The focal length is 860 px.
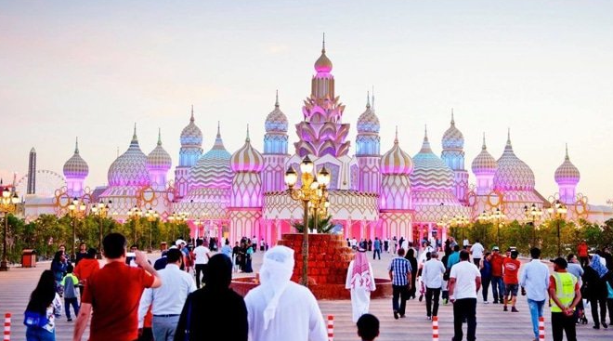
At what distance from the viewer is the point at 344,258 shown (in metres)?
24.2

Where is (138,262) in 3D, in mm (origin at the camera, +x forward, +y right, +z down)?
(7399, -1445, 794)

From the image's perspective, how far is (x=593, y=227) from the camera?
48.7 meters

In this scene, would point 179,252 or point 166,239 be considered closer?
point 179,252

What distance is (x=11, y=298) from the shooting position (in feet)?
74.3

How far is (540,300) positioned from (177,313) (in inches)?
278

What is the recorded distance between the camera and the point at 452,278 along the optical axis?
1457 cm

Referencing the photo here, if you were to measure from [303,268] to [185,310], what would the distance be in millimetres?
15319

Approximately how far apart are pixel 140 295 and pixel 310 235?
55.3ft

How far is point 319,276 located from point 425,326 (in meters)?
7.34

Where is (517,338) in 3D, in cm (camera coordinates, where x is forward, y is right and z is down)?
(1504, 374, 298)

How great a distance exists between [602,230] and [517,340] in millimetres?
33400

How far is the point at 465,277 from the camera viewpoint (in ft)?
47.0

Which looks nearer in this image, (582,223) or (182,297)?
(182,297)

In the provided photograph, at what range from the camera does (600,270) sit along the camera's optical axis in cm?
1712

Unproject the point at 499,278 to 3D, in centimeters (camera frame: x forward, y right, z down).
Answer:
(2335, 529, 296)

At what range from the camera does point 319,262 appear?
23977 mm

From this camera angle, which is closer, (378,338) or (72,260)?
(378,338)

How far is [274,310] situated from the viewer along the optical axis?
596cm

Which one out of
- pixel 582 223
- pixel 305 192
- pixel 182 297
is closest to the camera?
pixel 182 297

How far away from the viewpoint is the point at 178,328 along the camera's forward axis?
6.00 m

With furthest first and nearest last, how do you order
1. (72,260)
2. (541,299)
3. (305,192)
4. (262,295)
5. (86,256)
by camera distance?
1. (72,260)
2. (305,192)
3. (86,256)
4. (541,299)
5. (262,295)

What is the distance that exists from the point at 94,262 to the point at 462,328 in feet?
21.6
